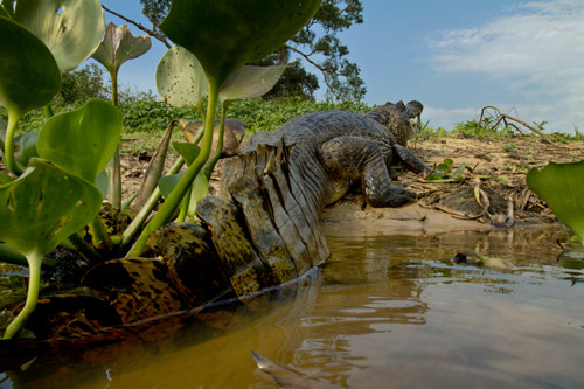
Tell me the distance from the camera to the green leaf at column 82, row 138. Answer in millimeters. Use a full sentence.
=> In camera coordinates, the green leaf at column 82, row 138 has a depth of 493 mm.
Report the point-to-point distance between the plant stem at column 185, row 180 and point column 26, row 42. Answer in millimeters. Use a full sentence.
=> The actual distance between the plant stem at column 185, row 180 and point column 26, row 42 is close to 190 mm.
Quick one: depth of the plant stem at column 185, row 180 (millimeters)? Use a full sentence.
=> The photo places the plant stem at column 185, row 180 at a depth of 567 mm.
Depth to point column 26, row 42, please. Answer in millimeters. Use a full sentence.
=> The distance from the camera to point column 26, row 42 is 477 mm.
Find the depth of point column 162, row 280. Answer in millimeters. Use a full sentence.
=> In this image, the depth of point column 162, row 280 is roughly 539 mm.
